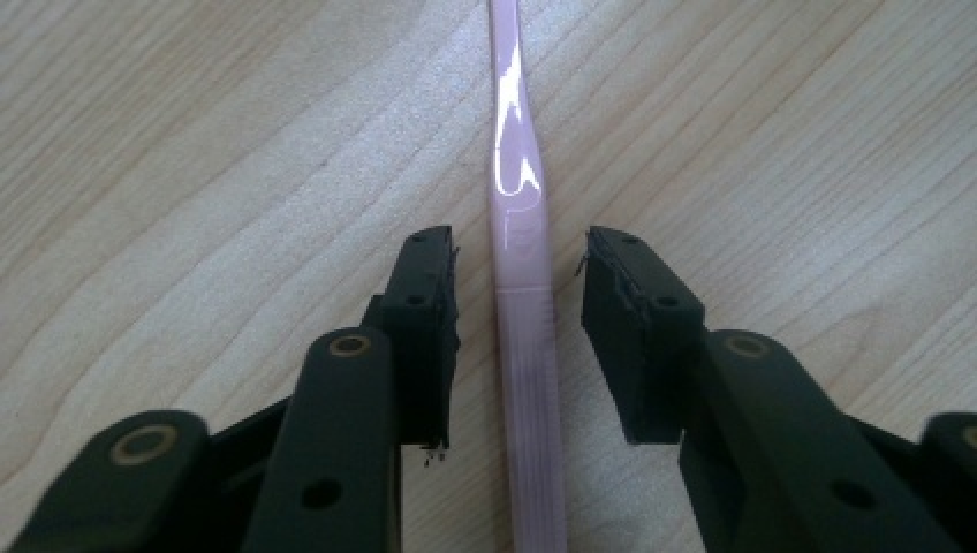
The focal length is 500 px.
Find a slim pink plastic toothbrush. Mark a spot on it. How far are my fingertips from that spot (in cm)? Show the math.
Where the fingertips would meet: at (531, 309), depth ≈ 11.4 cm
Slim pink plastic toothbrush: at (519, 224), depth ≈ 11.6 cm
Forward = object depth − fingertip depth = 11.6 − 11.4 = 0.2 cm
Right of the fingertips ≈ -0.2 cm
Down from the fingertips ≈ -2.0 cm
Straight-line distance = √(forward² + right² + down²) = √(0.2² + (-0.2)² + (-2.0)²) = 2.0 cm
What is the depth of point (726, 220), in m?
0.120
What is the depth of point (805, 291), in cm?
12.4
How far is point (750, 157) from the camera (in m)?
0.119
